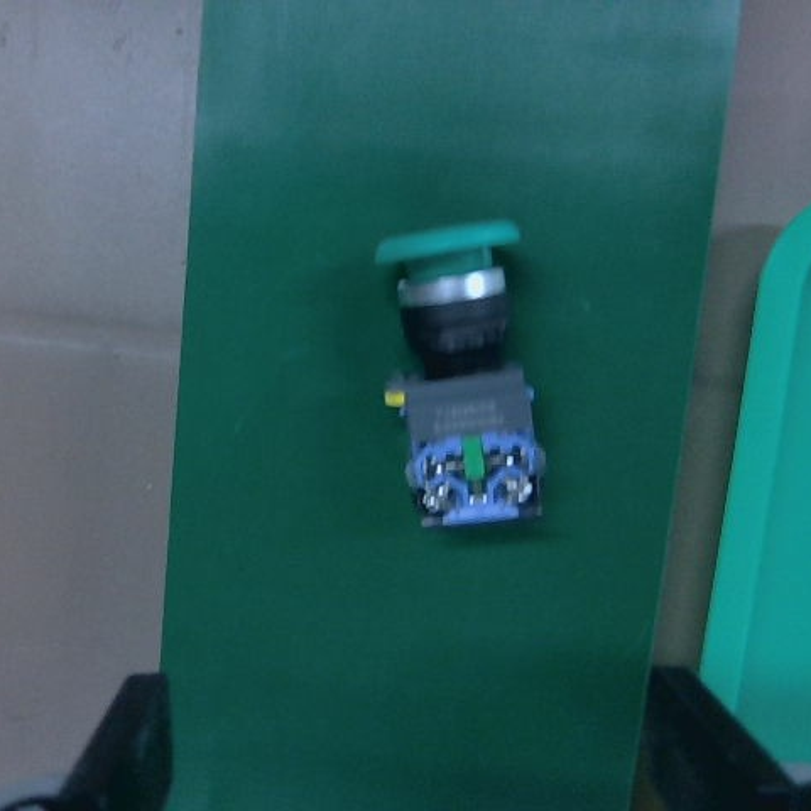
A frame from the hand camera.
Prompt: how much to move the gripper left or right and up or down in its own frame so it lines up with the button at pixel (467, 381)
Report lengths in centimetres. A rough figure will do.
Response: 2 right, 6 up

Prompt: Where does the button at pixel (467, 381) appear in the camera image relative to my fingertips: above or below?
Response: above

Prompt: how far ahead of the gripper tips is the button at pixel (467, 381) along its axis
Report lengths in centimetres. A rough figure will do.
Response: 6

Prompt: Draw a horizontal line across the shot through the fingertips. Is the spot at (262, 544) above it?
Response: yes

